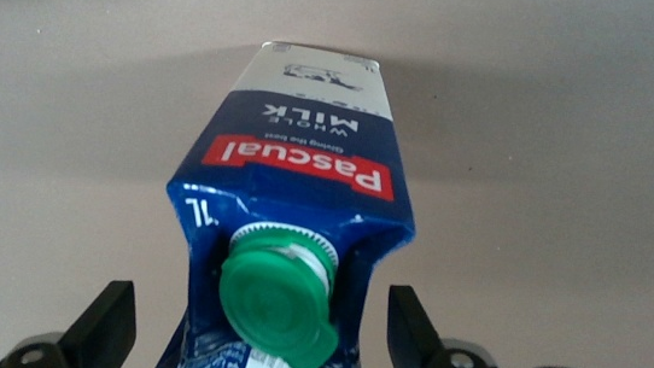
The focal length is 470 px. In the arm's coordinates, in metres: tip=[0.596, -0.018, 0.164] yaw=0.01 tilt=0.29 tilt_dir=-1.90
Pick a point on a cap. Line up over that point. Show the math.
Cap: at (280, 267)
Spot straight below the gripper: (261, 313)
Error right in the image ≈ 0.011 m
Error up in the image ≈ 0.044 m
Image right, in the arm's axes = (cos(yaw), sin(yaw)) = (cos(0.01), sin(0.01)) = (1.000, 0.010)
Image up, in the arm's axes = (-sin(yaw), cos(yaw)) = (-0.010, 1.000)
Move = error right × image right + error up × image up = 0.011 × (1.000, 0.010) + 0.044 × (-0.010, 1.000) = (0.011, 0.044) m
Goal = tip + move = (0.596, -0.018) + (0.011, 0.044) = (0.607, 0.026) m
Distance to move = √(0.011² + 0.044²) = 0.045 m
Lined up before moving (within 0.02 m)? 0.045 ≥ 0.02, so no
